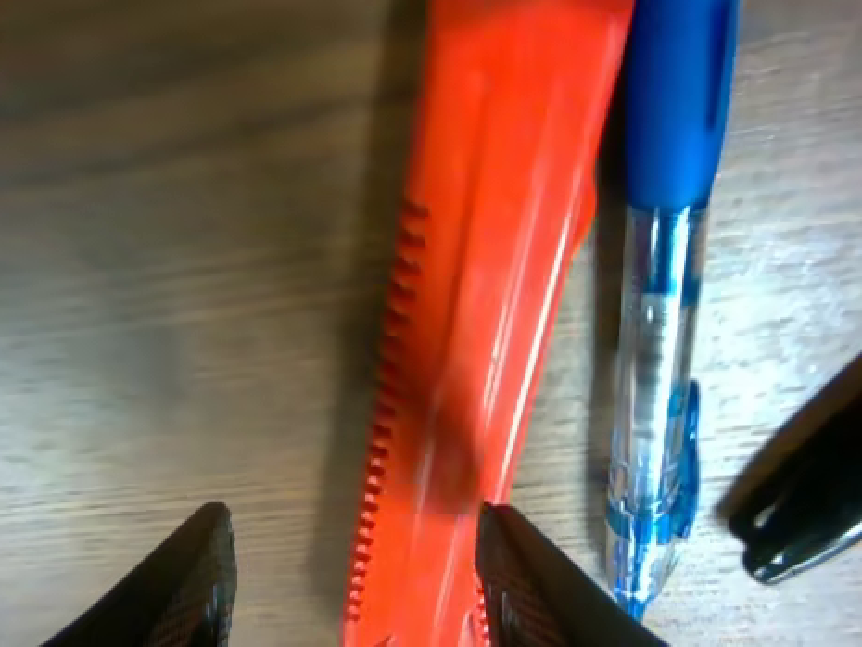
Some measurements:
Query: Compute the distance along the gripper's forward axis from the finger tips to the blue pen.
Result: 0.7cm
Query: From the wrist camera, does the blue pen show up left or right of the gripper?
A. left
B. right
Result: B
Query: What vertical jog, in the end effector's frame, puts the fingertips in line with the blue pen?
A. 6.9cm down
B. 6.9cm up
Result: B
